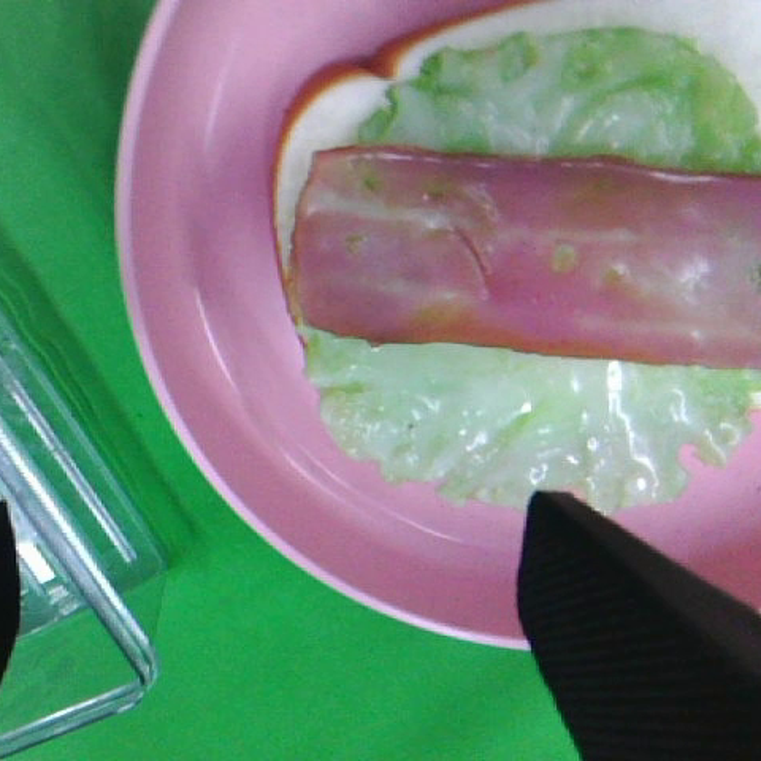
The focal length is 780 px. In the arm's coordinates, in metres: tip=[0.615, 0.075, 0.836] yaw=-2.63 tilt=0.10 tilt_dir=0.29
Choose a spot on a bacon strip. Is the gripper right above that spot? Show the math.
Bacon strip: at (577, 257)
Where the gripper would land: (294, 343)
Error right in the image ~ 0.061 m
Error up in the image ~ 0.033 m
Image right, in the arm's axes = (cos(yaw), sin(yaw)) = (cos(-2.63), sin(-2.63)) = (-0.872, -0.490)
Image up, in the arm's axes = (-sin(yaw), cos(yaw)) = (0.490, -0.872)
Move = error right * image right + error up * image up = 0.061 * (-0.872, -0.490) + 0.033 * (0.490, -0.872) = (-0.037, -0.059) m
Target = tip + move = (0.615, 0.075) + (-0.037, -0.059) = (0.578, 0.016) m
Length of the move = sqrt((-0.037)**2 + (-0.059)**2) = 0.070 m
Lined up (within 0.02 m)? 0.070 >= 0.02, so no
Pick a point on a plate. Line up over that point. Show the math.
Plate: at (222, 67)
Where the gripper would land: (294, 343)
Error right in the image ~ -0.019 m
Error up in the image ~ 0.070 m
Image right, in the arm's axes = (cos(yaw), sin(yaw)) = (cos(-2.63), sin(-2.63)) = (-0.872, -0.490)
Image up, in the arm's axes = (-sin(yaw), cos(yaw)) = (0.490, -0.872)
Move = error right * image right + error up * image up = -0.019 * (-0.872, -0.490) + 0.070 * (0.490, -0.872) = (0.051, -0.052) m
Target = tip + move = (0.615, 0.075) + (0.051, -0.052) = (0.666, 0.023) m
Length of the move = sqrt(0.051**2 + (-0.052)**2) = 0.073 m
Lined up already (within 0.02 m)? 0.073 >= 0.02, so no
